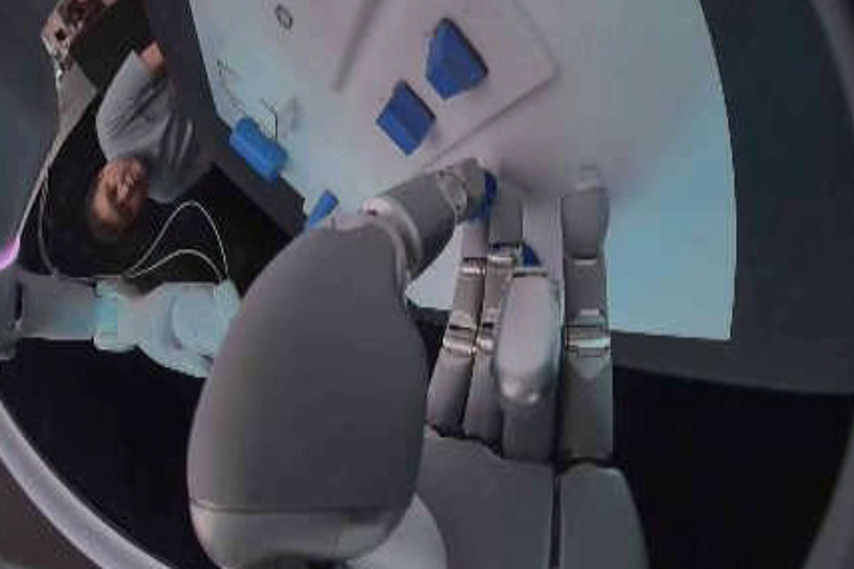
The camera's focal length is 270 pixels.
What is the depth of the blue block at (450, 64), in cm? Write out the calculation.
Actual size ≈ 2.0 cm
Opposite edges: (431, 39), (469, 88)
Apparent size = √((469 − 431)² + (88 − 39)²) = 62 px
Distance = focal length × actual size / apparent size = 270 × 2.0 / 62 = 8.7 cm
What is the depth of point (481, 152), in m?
0.127
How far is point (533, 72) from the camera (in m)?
0.079
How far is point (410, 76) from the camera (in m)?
0.109
